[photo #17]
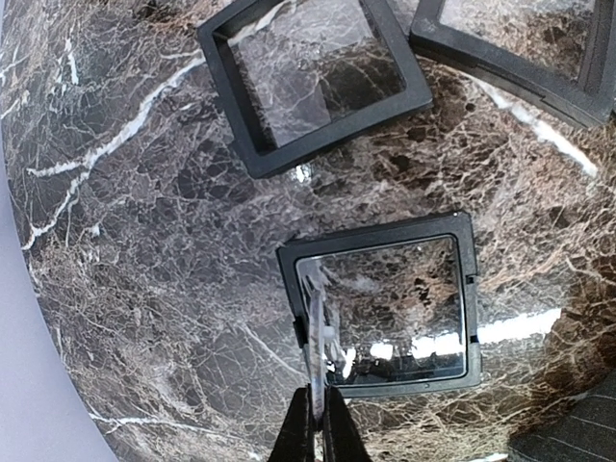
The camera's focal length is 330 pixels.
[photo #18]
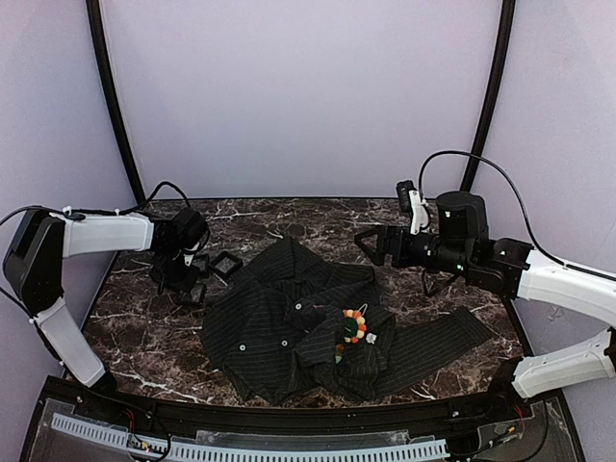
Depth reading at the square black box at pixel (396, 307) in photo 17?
Roughly 11.9 cm

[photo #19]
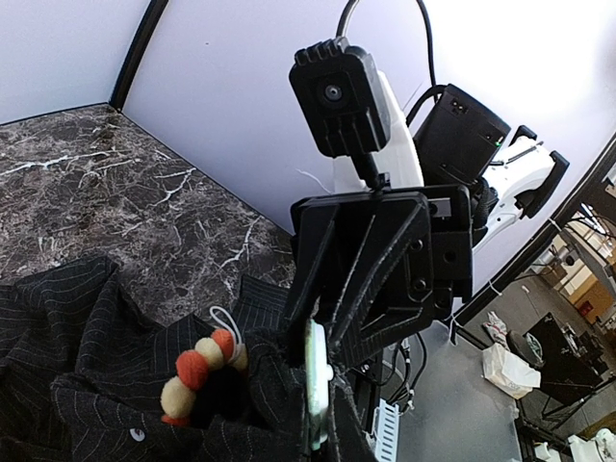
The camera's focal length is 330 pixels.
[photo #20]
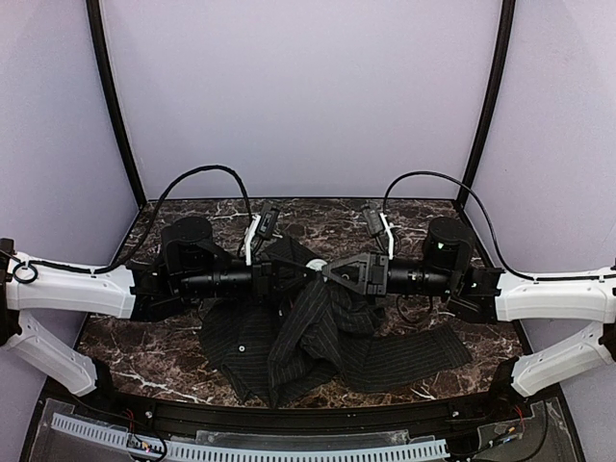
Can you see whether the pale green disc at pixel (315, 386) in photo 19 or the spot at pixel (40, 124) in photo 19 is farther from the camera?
The spot at pixel (40, 124) in photo 19

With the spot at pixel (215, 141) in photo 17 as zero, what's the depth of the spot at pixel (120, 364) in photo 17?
Roughly 5.5 cm

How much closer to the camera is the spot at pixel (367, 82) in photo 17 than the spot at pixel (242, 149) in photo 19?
57.8 cm

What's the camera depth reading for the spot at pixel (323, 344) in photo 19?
Roughly 9.7 cm

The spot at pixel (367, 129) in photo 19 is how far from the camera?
Roughly 13.9 cm

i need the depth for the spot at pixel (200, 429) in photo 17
Roughly 8.2 cm

